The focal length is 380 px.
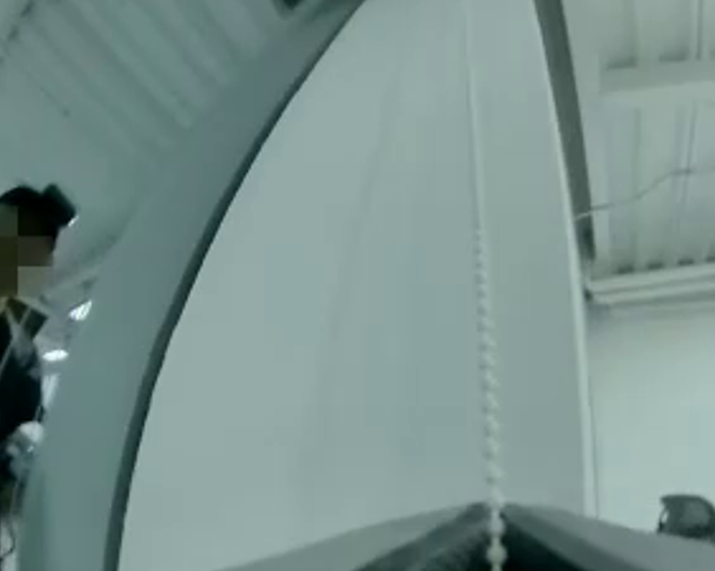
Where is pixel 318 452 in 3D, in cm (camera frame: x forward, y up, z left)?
(20.3, -9.1, 2.5)

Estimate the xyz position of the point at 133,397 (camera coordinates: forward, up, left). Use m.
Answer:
(0.340, -0.096, 0.210)

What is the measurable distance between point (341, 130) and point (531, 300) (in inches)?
11.21

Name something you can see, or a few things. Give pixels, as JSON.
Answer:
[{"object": "chain", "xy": [488, 364]}]

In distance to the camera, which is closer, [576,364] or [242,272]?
[576,364]

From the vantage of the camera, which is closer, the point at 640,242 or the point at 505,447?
the point at 505,447

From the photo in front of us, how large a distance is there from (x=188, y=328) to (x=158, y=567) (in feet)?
0.616

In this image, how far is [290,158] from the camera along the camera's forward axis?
0.407m

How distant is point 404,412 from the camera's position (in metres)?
0.188

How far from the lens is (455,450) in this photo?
0.163m

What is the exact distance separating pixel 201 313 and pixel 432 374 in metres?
0.229

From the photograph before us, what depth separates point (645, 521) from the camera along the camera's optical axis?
1.366 m

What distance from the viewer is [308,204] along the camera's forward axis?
0.338 metres

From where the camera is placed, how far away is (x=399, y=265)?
243mm

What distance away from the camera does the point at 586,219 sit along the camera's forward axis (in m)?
1.810

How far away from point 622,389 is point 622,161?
1319 millimetres

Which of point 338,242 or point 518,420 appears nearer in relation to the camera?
point 518,420

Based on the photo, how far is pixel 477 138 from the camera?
0.276 metres
